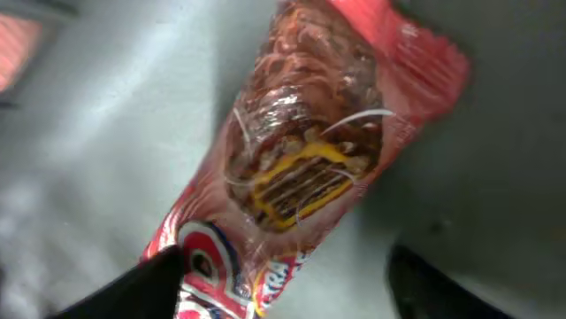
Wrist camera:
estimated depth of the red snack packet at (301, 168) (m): 0.07
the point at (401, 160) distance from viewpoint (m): 0.09
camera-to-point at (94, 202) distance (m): 0.11
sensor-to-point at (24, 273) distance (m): 0.13
